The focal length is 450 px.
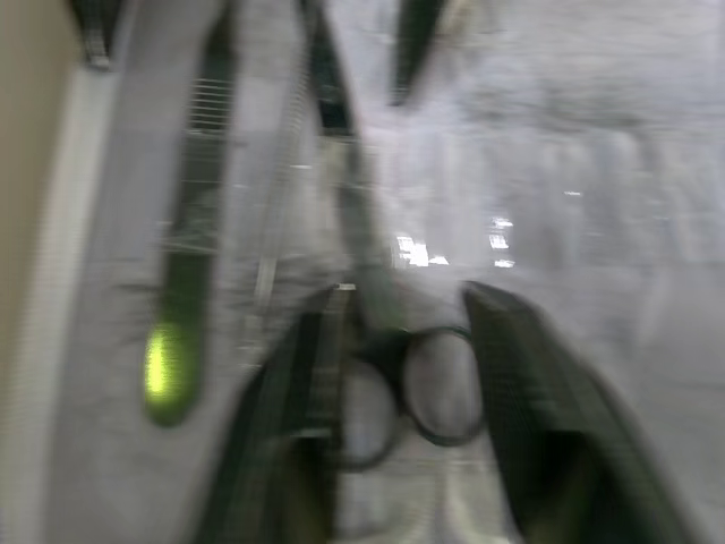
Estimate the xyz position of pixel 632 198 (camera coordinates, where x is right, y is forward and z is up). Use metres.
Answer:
(0.074, 0.120, 0.019)

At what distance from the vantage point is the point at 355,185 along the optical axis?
0.112m

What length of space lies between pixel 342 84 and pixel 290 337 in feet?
0.239

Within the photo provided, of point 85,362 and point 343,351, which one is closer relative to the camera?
point 343,351

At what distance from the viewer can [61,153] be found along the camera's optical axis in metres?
0.114

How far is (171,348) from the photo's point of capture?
10.1cm

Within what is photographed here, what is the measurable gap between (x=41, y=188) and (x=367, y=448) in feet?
0.339

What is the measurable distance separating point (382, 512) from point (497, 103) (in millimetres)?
107

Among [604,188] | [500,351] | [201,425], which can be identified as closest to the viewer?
[500,351]

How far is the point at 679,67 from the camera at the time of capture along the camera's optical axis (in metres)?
0.133

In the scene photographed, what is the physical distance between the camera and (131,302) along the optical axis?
4.21 inches

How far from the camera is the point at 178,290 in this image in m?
0.103

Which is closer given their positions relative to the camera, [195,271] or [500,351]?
[500,351]

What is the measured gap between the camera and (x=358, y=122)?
4.55 inches

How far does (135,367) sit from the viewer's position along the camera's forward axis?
102 mm

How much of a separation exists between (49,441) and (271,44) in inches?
4.39

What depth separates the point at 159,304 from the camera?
0.338 ft

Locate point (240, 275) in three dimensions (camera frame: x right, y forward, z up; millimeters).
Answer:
(-29, 104, -1)

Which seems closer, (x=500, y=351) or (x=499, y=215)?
(x=500, y=351)

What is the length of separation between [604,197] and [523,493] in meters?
0.085

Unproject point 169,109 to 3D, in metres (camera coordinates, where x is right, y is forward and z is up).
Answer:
(-0.049, 0.112, 0.041)

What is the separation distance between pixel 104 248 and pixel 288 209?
0.154ft

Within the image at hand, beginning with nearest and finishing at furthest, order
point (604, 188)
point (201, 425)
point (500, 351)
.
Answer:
point (500, 351) < point (201, 425) < point (604, 188)
